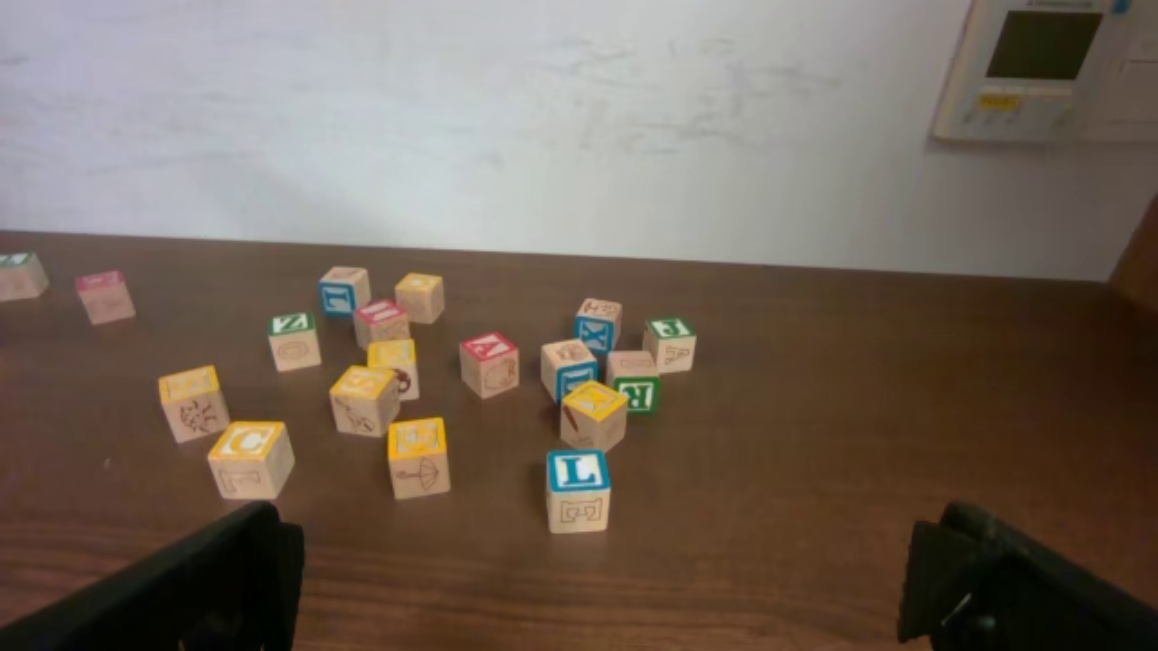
Operator: How wide is the cube @ (576, 469), so I know how far to open the claw, in cm? Digits only.
Robot: 3.2
Operator: how far is the cube @ (576, 469) from the yellow block @ (417, 440) in real life
Use cm. Digits only.
Robot: 9.0
Operator: Looking at this photo, what's the depth of the yellow block @ (417, 440), in cm? Digits only.
Robot: 32.4
